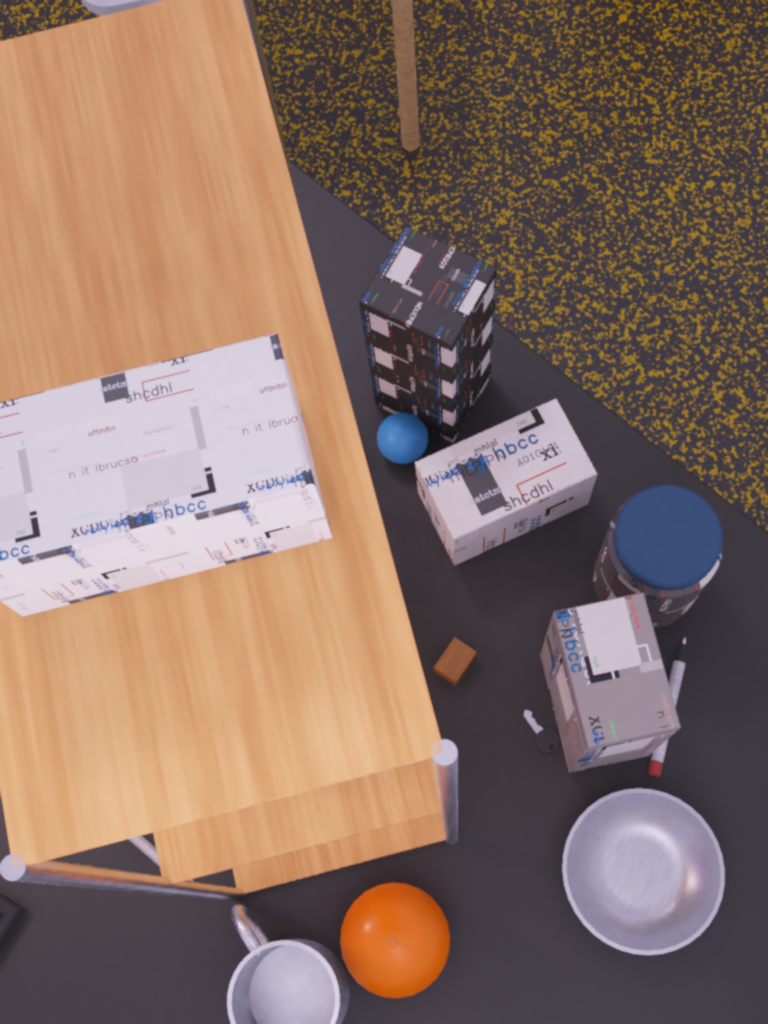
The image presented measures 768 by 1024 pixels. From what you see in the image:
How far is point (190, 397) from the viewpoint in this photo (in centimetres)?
47.5

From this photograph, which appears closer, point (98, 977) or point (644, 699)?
point (644, 699)

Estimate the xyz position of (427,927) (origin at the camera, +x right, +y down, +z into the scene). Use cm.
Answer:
(3.1, 29.7, 92.5)

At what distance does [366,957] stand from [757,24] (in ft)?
5.65

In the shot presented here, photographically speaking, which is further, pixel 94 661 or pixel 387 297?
pixel 387 297

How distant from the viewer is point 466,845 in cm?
100.5

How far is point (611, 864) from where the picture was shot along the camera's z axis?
3.252ft

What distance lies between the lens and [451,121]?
206.8 cm

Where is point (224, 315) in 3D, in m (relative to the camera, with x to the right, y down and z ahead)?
(-0.069, -0.085, 0.559)

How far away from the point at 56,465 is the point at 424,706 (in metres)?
0.17

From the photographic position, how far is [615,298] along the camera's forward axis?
1.96m

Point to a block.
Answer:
[455, 661]

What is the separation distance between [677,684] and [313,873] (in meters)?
0.32

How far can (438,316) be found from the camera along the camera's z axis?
0.93 m

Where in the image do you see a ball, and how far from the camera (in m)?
[402,438], 1.066 m

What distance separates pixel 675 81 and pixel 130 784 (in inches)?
72.61

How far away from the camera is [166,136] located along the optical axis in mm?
588

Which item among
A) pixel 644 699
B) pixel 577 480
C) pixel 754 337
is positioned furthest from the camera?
pixel 754 337

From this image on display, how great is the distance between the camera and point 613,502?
3.551 feet
